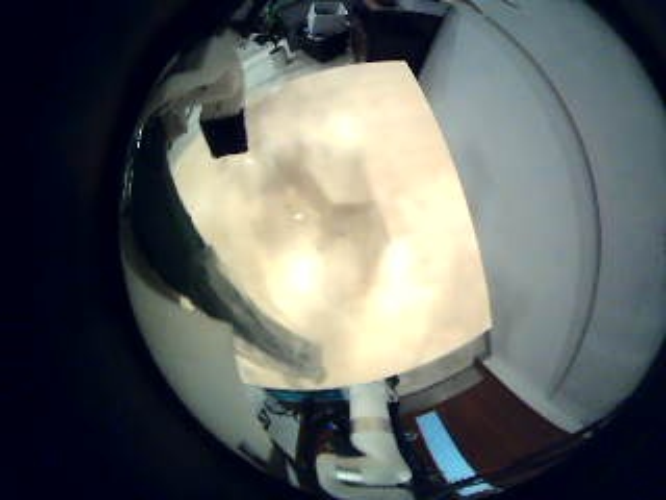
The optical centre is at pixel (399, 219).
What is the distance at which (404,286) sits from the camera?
0.283 metres

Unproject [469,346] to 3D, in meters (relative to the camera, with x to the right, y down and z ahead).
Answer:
(0.598, 1.089, 1.030)

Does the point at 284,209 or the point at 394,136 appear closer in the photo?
the point at 284,209

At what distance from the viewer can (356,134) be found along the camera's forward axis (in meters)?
0.277

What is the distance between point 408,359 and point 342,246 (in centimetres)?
29.4

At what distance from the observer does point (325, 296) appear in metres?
0.252

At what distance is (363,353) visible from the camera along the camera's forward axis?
258mm

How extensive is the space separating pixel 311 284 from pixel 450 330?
31.3 centimetres

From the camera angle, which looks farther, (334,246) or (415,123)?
(415,123)

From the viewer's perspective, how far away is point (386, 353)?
0.878 feet

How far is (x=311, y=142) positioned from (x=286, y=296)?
0.984 feet

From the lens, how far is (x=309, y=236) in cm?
25.2

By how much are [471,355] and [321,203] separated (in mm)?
1663

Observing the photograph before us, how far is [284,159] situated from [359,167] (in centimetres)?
15.3

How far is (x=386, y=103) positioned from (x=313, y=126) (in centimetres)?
16.3

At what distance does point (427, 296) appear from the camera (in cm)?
29.2

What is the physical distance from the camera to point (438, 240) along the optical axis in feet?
0.990

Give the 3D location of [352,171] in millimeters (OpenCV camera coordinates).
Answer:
(-86, -89, 273)

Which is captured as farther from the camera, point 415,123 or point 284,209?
point 415,123

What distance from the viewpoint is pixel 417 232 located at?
293mm

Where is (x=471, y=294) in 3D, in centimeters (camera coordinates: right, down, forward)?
(16.3, 17.0, 31.5)
